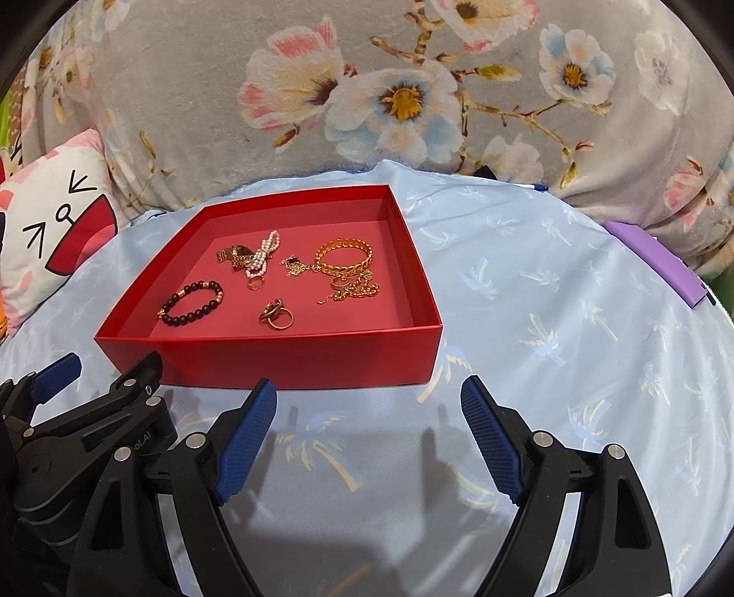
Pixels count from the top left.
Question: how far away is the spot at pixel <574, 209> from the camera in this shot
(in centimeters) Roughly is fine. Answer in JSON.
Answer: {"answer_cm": 38}

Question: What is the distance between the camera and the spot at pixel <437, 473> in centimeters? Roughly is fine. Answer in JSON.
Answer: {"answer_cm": 13}

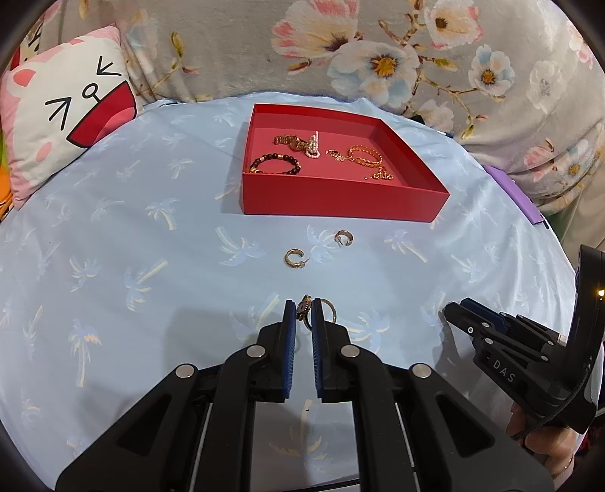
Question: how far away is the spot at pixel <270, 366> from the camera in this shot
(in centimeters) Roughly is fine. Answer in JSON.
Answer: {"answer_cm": 8}

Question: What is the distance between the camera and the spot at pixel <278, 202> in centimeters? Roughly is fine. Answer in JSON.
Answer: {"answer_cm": 22}

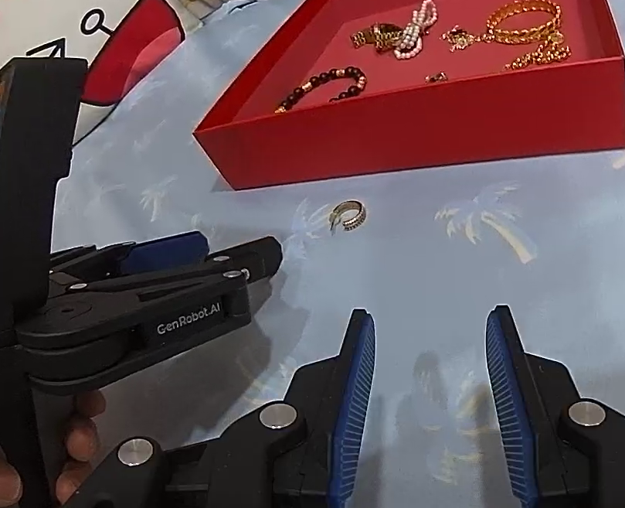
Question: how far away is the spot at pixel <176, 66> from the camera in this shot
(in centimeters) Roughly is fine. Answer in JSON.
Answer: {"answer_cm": 56}

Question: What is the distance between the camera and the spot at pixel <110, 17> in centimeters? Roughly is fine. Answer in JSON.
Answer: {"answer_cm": 56}

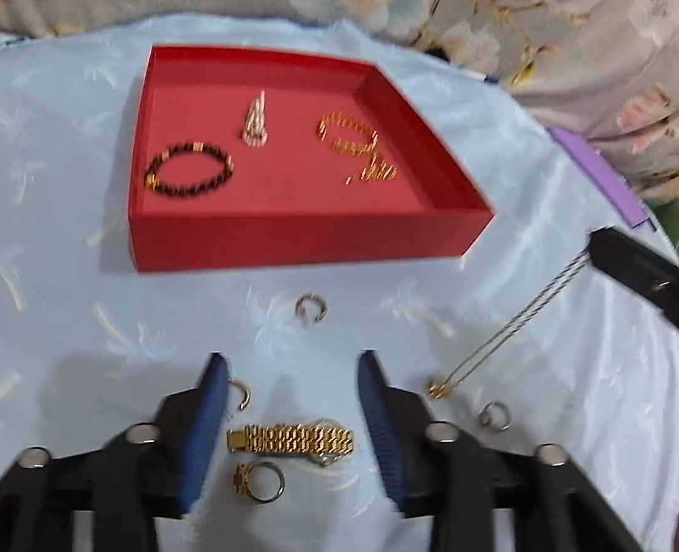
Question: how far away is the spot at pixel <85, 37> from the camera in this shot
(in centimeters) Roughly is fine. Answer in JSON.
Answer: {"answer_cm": 33}

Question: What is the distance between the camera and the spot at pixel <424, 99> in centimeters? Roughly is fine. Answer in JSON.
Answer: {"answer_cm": 44}

